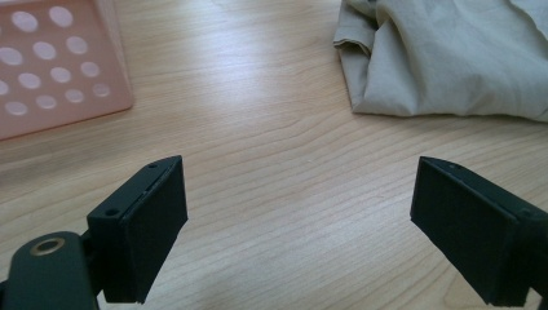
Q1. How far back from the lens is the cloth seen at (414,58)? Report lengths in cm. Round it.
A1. 20 cm

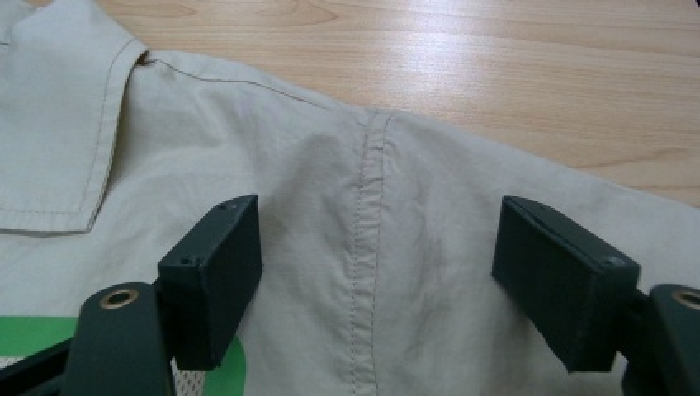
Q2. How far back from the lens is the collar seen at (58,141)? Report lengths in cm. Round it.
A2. 11 cm

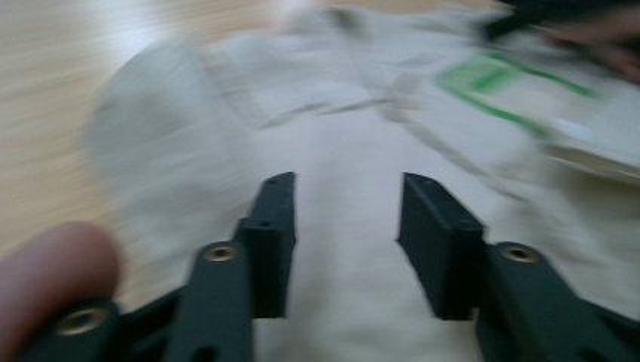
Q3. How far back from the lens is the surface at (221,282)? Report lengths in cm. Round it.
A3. 6 cm

